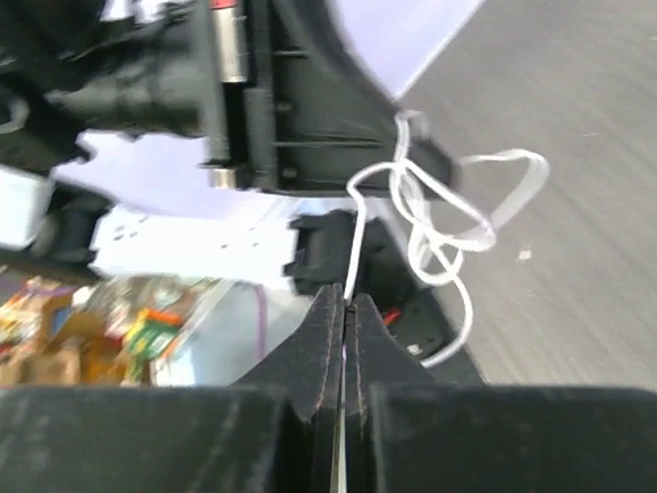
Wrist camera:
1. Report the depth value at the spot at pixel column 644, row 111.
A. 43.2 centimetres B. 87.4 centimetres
A.
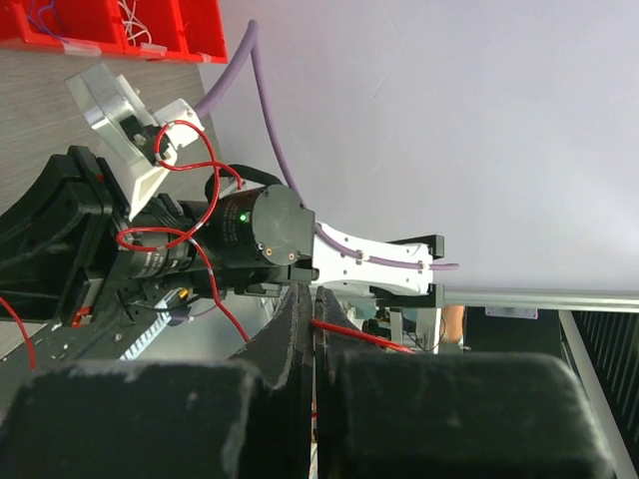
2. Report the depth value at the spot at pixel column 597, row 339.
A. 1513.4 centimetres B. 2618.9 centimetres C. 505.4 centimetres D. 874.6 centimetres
C.
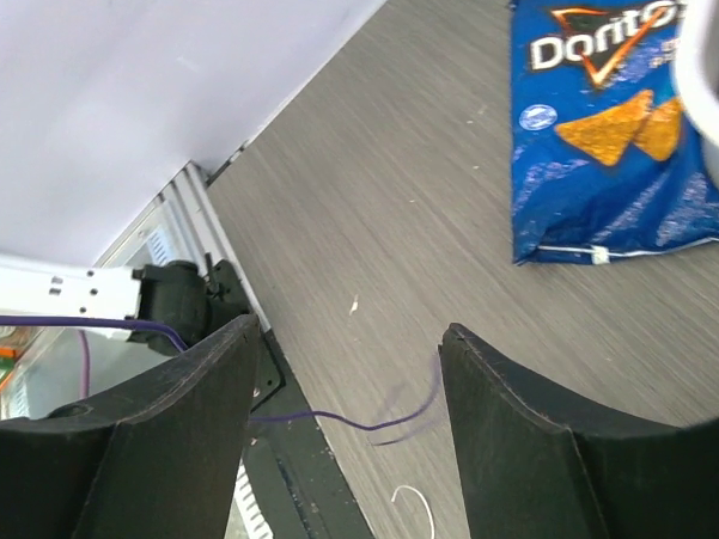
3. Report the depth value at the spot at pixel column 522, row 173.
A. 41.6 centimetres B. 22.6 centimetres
A.
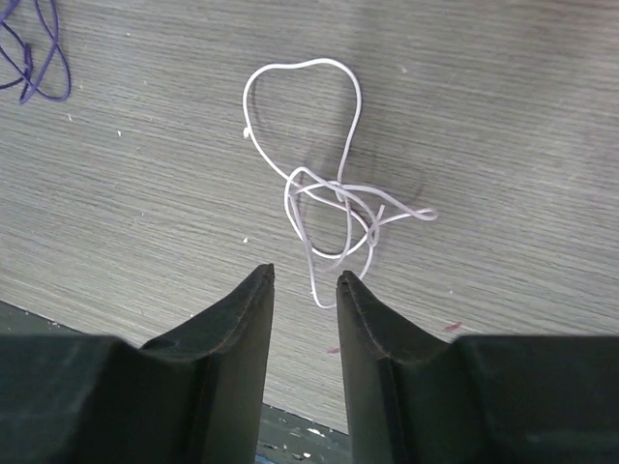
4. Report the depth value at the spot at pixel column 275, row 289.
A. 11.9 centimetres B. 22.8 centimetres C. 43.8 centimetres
B.
